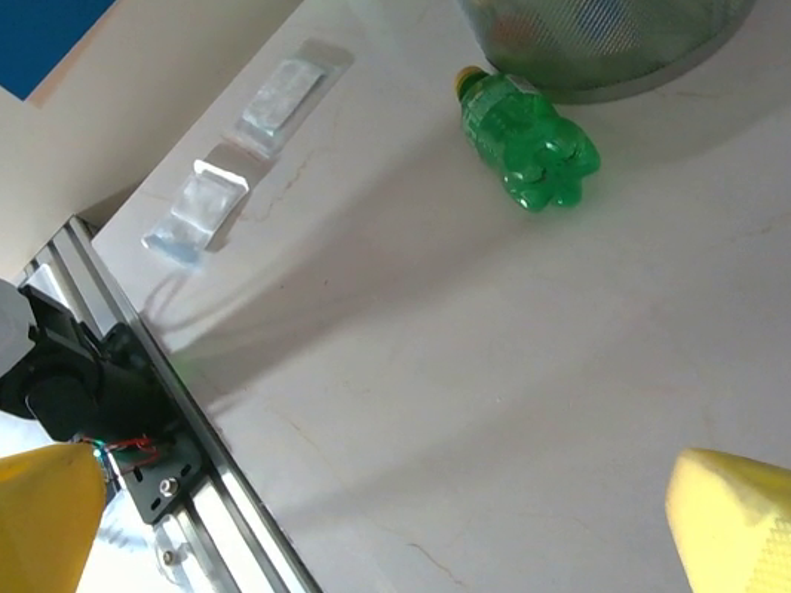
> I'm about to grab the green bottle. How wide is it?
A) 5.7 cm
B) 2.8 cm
A) 5.7 cm
